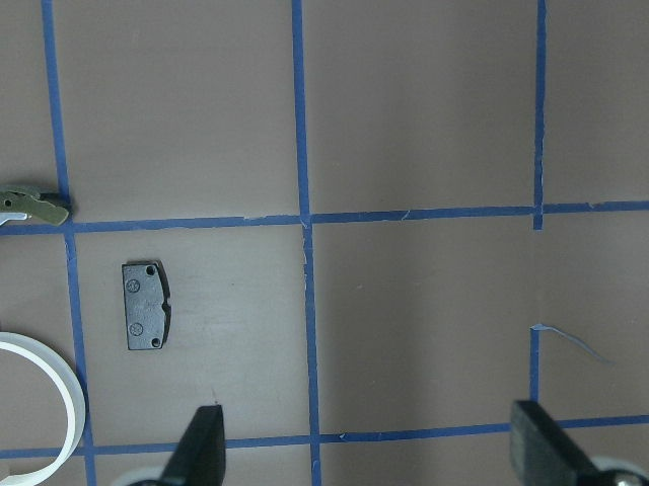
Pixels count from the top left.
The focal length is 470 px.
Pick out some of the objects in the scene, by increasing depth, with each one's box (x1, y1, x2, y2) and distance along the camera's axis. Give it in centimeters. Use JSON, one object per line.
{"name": "green handled tool", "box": [0, 185, 70, 226], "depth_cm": 45.0}
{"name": "white ring", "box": [0, 332, 85, 486], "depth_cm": 47.3}
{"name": "black plastic part", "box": [122, 260, 170, 350], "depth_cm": 47.5}

